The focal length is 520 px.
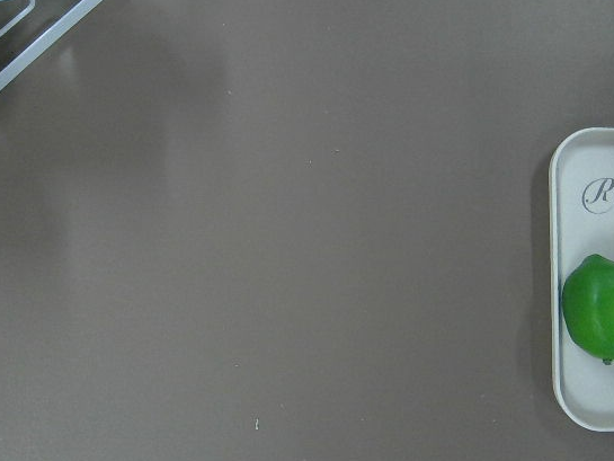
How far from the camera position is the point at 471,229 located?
390 mm

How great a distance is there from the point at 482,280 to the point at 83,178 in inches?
11.86

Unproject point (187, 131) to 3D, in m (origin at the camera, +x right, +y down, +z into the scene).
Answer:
(-0.088, -0.073, 0.385)

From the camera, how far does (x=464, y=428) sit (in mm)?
380

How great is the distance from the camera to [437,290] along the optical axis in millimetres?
386

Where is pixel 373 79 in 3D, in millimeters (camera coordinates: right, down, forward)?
(50, -114, 394)

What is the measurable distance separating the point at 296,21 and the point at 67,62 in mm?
172

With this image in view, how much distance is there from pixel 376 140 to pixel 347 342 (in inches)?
5.94

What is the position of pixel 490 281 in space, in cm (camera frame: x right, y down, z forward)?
(13.7, 3.8, 38.8)

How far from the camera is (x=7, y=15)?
14.81 inches

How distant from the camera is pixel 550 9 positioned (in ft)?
1.322

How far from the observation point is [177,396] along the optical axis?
37.3cm

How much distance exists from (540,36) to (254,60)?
221mm

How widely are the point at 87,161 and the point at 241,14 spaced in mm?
158

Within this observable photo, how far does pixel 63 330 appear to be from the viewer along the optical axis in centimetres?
37.3

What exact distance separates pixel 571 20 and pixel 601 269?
0.196 meters

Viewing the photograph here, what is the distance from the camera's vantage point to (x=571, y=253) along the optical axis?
38.8cm

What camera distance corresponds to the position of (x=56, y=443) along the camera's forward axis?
368mm
